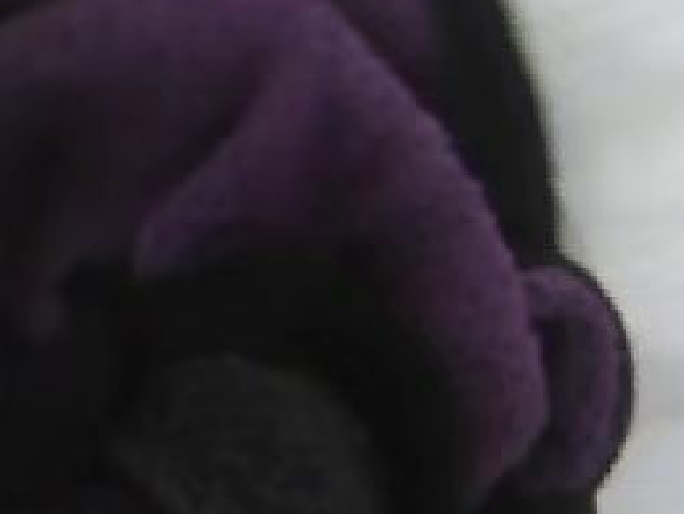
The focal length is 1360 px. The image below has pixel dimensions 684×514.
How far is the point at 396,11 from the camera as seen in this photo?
0.125 m

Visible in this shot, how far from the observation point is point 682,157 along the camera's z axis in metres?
0.130

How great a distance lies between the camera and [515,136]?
0.129 m

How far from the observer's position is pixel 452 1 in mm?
127

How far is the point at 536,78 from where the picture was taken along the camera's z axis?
0.425 feet

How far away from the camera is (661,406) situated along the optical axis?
134 millimetres

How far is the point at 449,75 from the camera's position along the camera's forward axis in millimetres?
126
